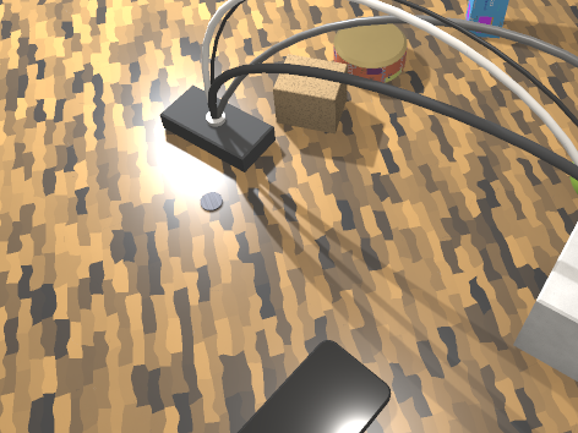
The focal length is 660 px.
Query: is the camera less than 30 centimeters away from the box at pixel (310,97)
Result: no
Query: Distance of the can at pixel (371,51) relative to the box at pixel (310,97)?
Result: around 11.1 centimeters
Query: What's the distance to pixel (485,349) from the camera position?
Result: around 57.2 centimeters
Query: Which is farther away in this picture, pixel (285,395) or the can at pixel (371,51)?
Result: the can at pixel (371,51)
